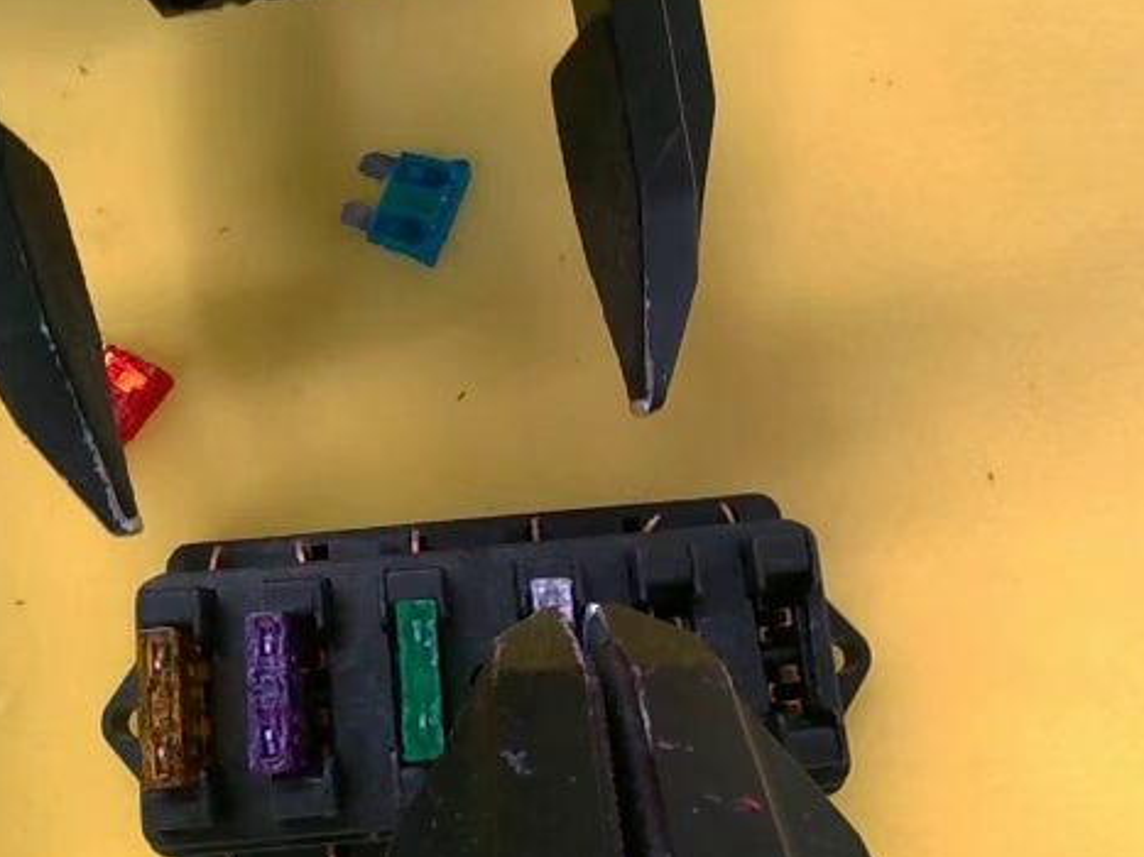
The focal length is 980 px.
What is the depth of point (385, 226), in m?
0.161
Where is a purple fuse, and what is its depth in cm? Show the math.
Pixel: (278, 681)
Opposite edges: (274, 612), (280, 774)
Size in pixels = sqrt((280 - 274)**2 + (774 - 612)**2) = 162 px
Actual size ~ 1.9 cm
Distance = focal length * actual size / size in pixels = 980 * 1.9 / 162 = 11.5 cm
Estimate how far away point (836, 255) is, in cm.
17.0
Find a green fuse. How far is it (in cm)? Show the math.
Pixel: (412, 613)
Opposite edges: (415, 600), (424, 761)
Size in pixels = sqrt((424 - 415)**2 + (761 - 600)**2) = 161 px
Actual size ~ 1.9 cm
Distance = focal length * actual size / size in pixels = 980 * 1.9 / 161 = 11.6 cm
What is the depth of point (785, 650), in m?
0.126
